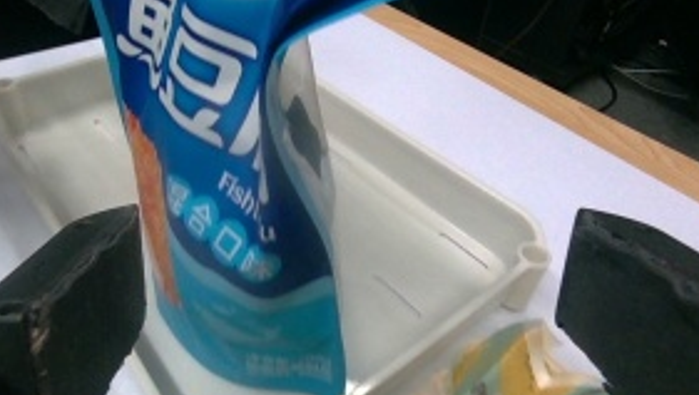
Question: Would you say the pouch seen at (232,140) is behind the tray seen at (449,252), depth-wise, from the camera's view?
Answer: No

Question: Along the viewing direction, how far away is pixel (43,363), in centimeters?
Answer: ~6.0 cm

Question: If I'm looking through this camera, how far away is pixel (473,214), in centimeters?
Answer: ~31.6 cm

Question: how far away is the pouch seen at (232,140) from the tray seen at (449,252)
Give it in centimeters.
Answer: ~18.4 cm

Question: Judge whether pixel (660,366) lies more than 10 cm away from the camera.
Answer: No

